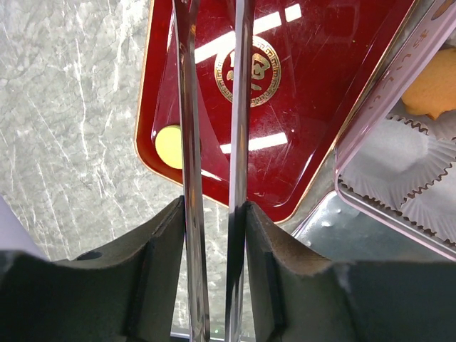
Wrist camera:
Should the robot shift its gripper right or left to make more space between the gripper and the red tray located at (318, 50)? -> left
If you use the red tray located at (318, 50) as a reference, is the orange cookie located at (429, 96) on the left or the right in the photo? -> right
